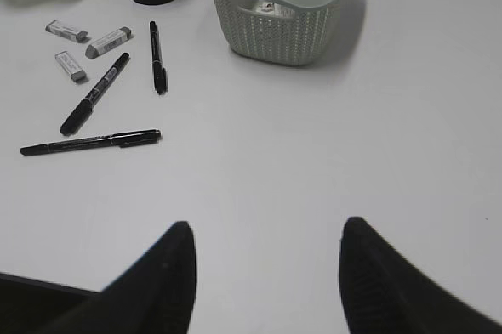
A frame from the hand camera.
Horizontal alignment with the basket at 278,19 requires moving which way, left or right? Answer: Right.
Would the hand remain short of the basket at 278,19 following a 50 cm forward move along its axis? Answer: No.
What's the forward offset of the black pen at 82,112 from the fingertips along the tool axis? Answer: Roughly 34.4 cm.
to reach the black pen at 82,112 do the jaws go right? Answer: No.
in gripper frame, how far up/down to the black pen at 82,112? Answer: Down 6.3 cm.
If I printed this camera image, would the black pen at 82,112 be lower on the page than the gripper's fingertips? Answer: No.
